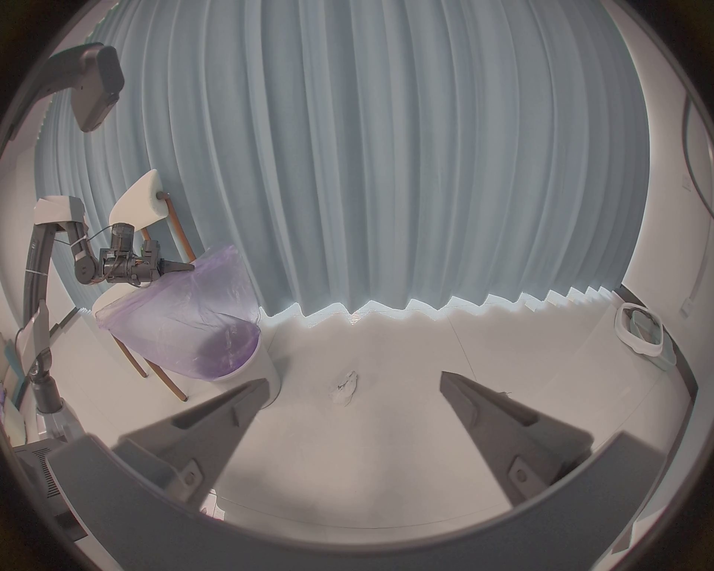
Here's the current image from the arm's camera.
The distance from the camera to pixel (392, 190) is 59.5 cm.
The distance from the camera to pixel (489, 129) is 44.1 cm.
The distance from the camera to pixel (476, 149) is 48.8 cm.
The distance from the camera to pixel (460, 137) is 46.9 cm.
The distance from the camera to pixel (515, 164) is 49.5 cm.
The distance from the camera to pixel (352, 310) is 86.9 cm.
